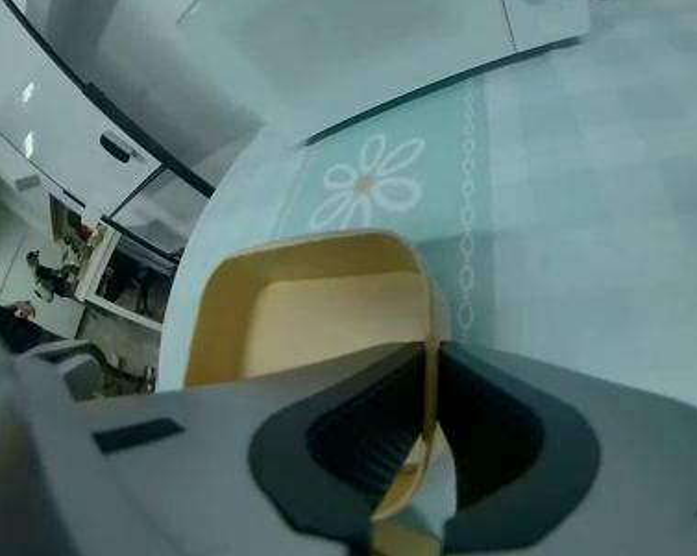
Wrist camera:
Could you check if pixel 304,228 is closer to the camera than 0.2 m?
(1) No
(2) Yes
(1)
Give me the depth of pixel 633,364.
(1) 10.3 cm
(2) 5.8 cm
(1)
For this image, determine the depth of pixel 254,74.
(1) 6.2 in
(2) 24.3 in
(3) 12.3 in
(3)
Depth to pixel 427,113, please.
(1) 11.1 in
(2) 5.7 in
(1)
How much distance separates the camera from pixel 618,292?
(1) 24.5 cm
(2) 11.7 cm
(2)
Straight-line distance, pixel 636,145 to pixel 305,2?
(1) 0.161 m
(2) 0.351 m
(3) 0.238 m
(2)
